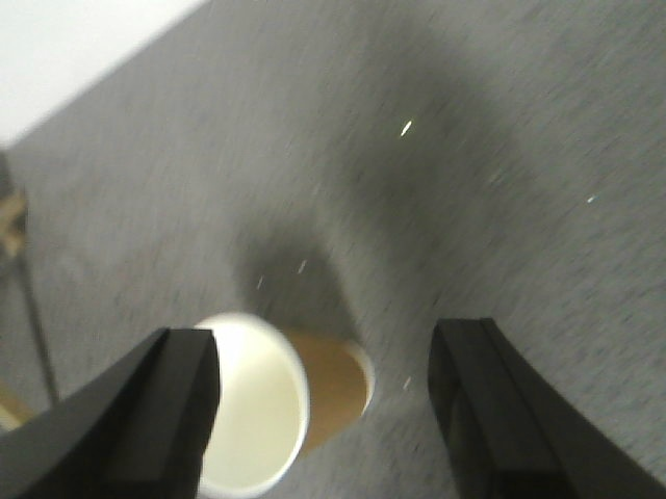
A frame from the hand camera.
### How far does the spot at pixel <538, 375> lie from the point of view of this shot? Round it. Reply in plain English.
In this image, the depth of the spot at pixel <538, 375> is roughly 9 centimeters.

### What's the distance to the spot at pixel <101, 195> from the camera position? Round it. Reply in plain English.
The camera sees the spot at pixel <101, 195> at a depth of 54 centimeters.

### Ranking the spot at pixel <227, 47> and the spot at pixel <96, 399> by distance from the camera, which comes out farther? Reply in plain English.
Comparing how far the spot at pixel <227, 47> and the spot at pixel <96, 399> are from the camera, the farther is the spot at pixel <227, 47>.

### Of the two, the spot at pixel <438, 265> and the spot at pixel <73, 473>, which is closest to the camera? Reply in plain English.
Between the spot at pixel <438, 265> and the spot at pixel <73, 473>, the lens is nearest to the spot at pixel <73, 473>.

### Distance of the spot at pixel <409, 399> from the lens? Round it. Reply in plain English.
The estimated depth of the spot at pixel <409, 399> from the camera is 35 centimeters.

### I'd like to know the distance between the spot at pixel <409, 399> and the spot at pixel <101, 195>. Round it. Reply in plain English.
Straight-line distance, the spot at pixel <409, 399> to the spot at pixel <101, 195>: 38 centimeters.

### How far do you reckon the spot at pixel <73, 473> is from the spot at pixel <227, 47>? Round it. Reply in plain English.
The distance from the spot at pixel <73, 473> to the spot at pixel <227, 47> is 49 centimeters.

